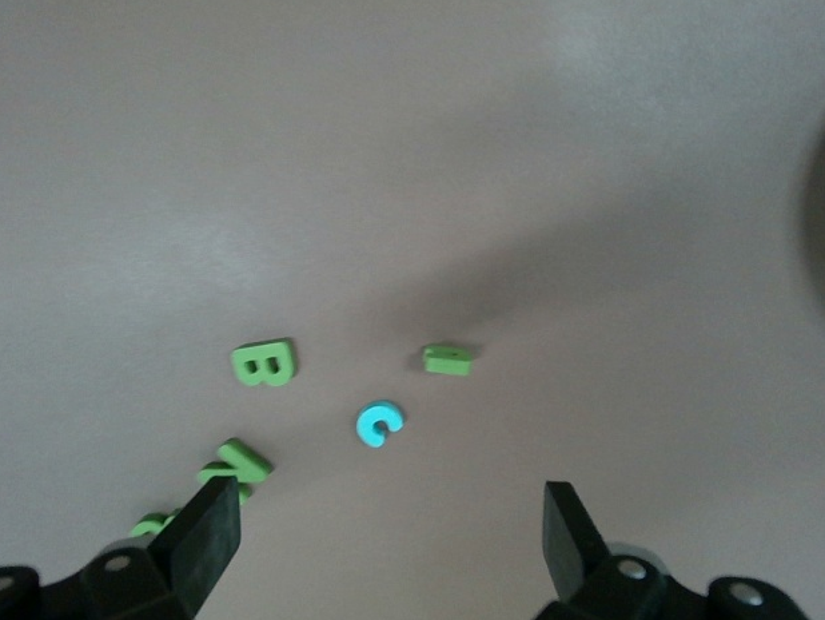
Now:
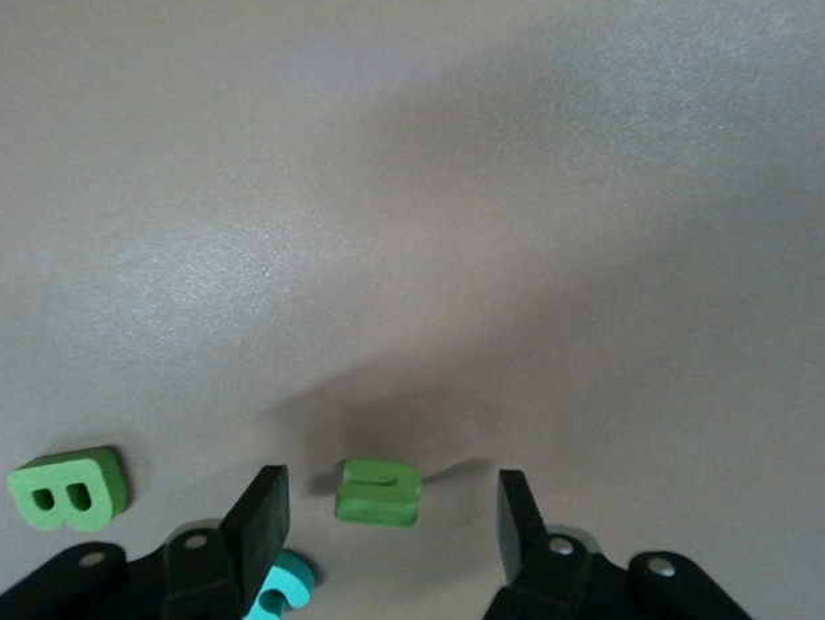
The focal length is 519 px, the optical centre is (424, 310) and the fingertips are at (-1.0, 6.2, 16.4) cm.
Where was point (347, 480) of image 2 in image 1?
[427, 353]
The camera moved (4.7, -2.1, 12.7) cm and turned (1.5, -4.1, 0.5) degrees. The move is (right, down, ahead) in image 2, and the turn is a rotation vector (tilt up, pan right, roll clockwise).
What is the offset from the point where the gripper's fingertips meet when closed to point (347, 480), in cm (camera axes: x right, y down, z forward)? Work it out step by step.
Same point in image 1: (427, 353)
Lens distortion: small
With the camera's turn undone = (427, 353) rotated by (-1.5, 4.1, -0.5) degrees = (465, 367)
Shift in x = 465 - 347 = 118 px
Pixels from centre = 465 - 424 = 41 px
Depth = (focal length * move right - pixels from centre * move ahead) / shift = (519 * 4.7 - 41 * 12.7) / 118 = (2439.3 - 520.7) / 118 = 1918.6 / 118 = 16.3 cm
Right of the camera = (x - centre x) * depth / focal length = (347 - 424) * 16.3 / 519 = -2.4 cm
Down from the camera = (y - centre y) * depth / focal length = (480 - 310) * 16.3 / 519 = 5.3 cm
Offset = (right, down, depth) - fingertips = (-2.4, 5.3, 16.3) - (-1.0, 6.2, 16.4) = (-1.4, -0.9, -0.1) cm
Between the fingers? yes
